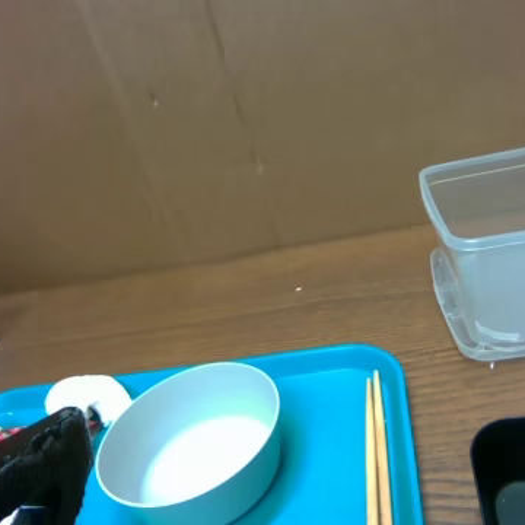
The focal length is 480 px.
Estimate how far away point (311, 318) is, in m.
0.484
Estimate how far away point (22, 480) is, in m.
0.074
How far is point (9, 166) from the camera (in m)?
0.642
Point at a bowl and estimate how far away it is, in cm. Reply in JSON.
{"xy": [187, 461], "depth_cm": 33.7}
